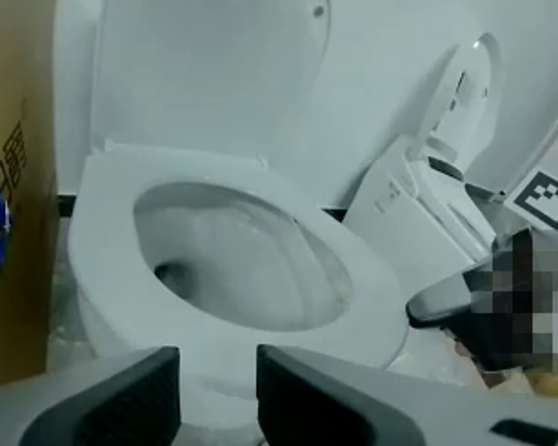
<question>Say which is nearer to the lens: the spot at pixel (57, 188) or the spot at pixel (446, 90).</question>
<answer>The spot at pixel (57, 188)</answer>
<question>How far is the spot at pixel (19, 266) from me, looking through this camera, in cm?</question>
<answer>Approximately 29.6 centimetres</answer>
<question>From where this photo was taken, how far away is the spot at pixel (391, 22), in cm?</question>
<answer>Approximately 70.5 centimetres</answer>
